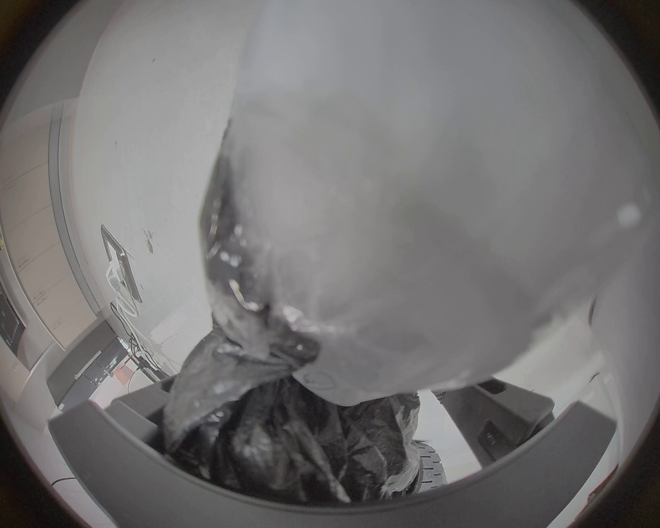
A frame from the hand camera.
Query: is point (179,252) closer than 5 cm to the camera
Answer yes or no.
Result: No
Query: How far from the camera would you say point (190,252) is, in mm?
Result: 124
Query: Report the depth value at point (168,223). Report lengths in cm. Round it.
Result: 12
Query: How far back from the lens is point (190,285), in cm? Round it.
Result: 15
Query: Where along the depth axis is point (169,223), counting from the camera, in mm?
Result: 115
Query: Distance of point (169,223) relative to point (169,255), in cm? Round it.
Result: 4
